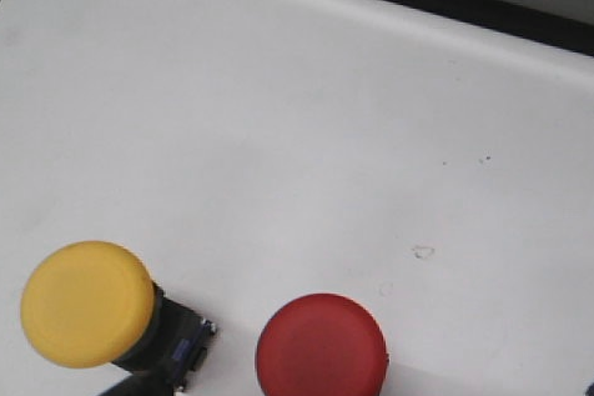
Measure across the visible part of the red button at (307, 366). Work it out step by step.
Actual span ≈ 3.8 cm
Edges: (262, 389), (380, 330)
Span in the image = √((380 − 262)² + (389 − 330)²) = 132 px
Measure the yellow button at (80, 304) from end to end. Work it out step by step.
Actual span ≈ 3.7 cm
Edges: (21, 304), (154, 304)
Span in the image = 154 − 21 = 133 px
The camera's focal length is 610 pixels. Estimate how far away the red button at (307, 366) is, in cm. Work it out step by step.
Depth = focal length × actual span / span in the image = 610 × 3.8 / 132 = 17.6 cm
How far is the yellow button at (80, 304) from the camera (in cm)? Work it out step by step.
Depth = focal length × actual span / span in the image = 610 × 3.7 / 133 = 17.0 cm
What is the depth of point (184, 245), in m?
0.264
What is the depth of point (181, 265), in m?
0.262
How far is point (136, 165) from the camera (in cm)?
27.5
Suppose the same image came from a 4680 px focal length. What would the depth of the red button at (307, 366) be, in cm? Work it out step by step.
Depth = focal length × actual span / span in the image = 4680 × 3.8 / 132 = 134.7 cm
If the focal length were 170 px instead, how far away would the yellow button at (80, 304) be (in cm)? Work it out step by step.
Depth = focal length × actual span / span in the image = 170 × 3.7 / 133 = 4.7 cm
